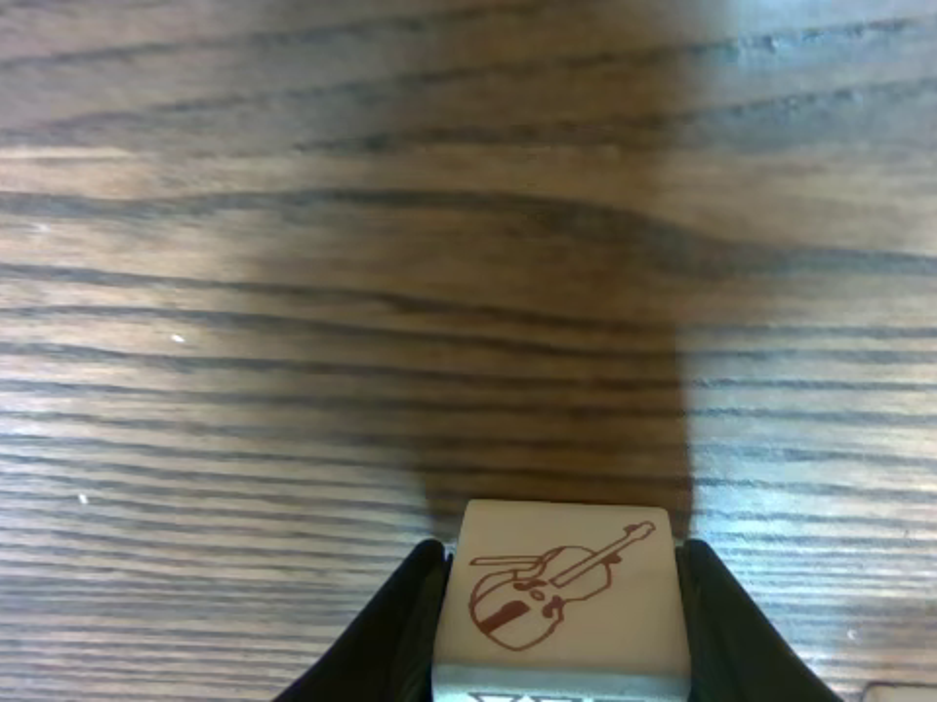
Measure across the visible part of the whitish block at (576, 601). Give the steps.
Real span ~ 3.0 cm
Endpoints: (446, 601), (680, 601)
Span in pixels = 680 - 446 = 234 px
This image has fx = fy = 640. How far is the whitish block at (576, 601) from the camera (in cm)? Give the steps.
Distance = focal length * real span / span in pixels = 640 * 3.0 / 234 = 8.2 cm
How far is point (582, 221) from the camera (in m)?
0.08
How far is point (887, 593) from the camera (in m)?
0.10
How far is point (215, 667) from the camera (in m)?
0.12
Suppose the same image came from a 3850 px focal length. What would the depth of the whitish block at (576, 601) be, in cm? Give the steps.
Distance = focal length * real span / span in pixels = 3850 * 3.0 / 234 = 49.4 cm
